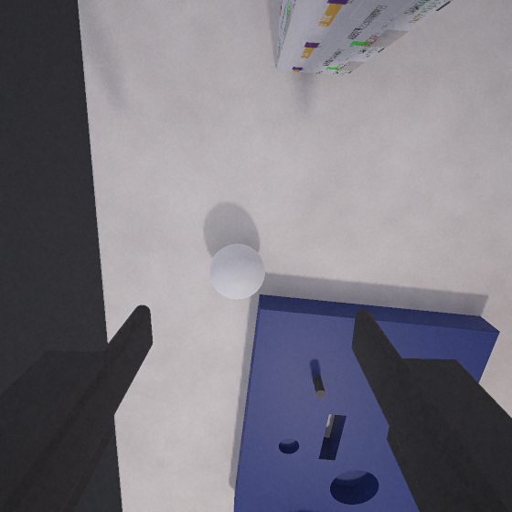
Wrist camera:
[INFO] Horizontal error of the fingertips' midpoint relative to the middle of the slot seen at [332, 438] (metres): 0.17 metres
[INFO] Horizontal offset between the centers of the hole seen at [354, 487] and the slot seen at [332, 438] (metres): 0.06 metres
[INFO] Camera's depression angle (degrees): 71°
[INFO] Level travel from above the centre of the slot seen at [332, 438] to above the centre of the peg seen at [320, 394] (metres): 0.06 metres
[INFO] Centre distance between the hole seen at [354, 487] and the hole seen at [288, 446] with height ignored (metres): 0.08 metres
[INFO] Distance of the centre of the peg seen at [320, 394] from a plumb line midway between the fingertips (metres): 0.10 metres
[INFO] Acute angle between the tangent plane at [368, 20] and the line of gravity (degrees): 0°
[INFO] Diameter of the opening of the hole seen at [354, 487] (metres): 0.04 metres
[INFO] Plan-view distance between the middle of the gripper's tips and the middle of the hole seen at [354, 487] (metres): 0.23 metres
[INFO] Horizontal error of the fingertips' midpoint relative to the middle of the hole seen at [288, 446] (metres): 0.16 metres
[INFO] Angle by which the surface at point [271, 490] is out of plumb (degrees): 90°
